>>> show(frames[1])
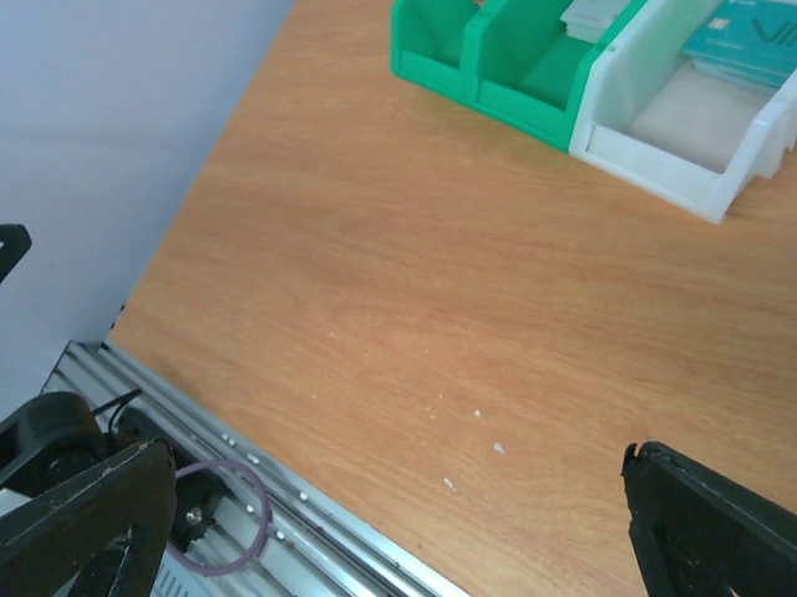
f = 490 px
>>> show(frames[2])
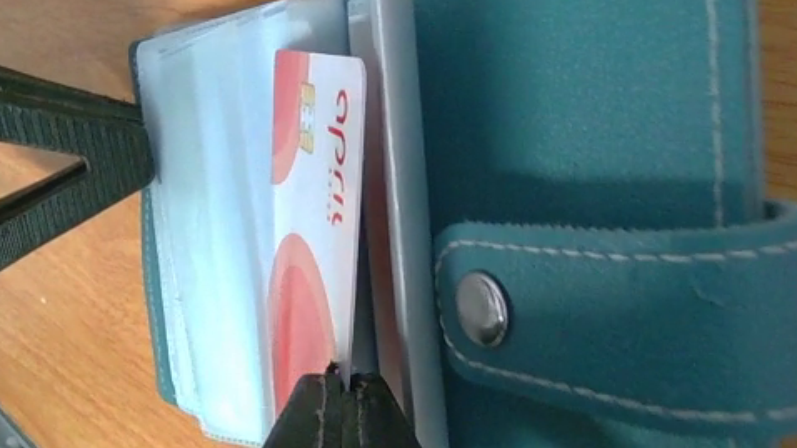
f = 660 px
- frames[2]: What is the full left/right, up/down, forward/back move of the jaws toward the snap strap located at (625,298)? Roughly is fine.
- In gripper coordinates, the offset from the fingertips to the snap strap located at (625,298) is 3 centimeters right, 3 centimeters up and 1 centimeter back.
